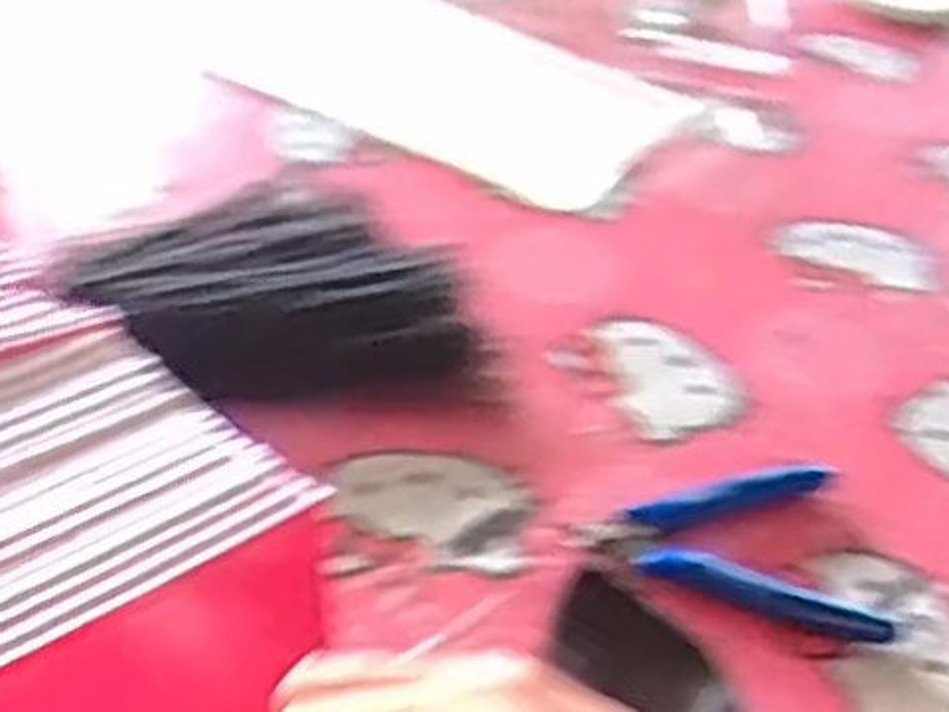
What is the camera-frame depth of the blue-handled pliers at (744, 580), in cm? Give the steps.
Edges: (575, 530), (898, 636)
True size across the line of sight ≈ 13.0 cm
Size in the image = √((898 - 575)² + (636 - 530)²) = 340 px
Focal length ≈ 1300 px
Depth = focal length · true size / size in the image = 1300 · 13.0 / 340 = 49.7 cm
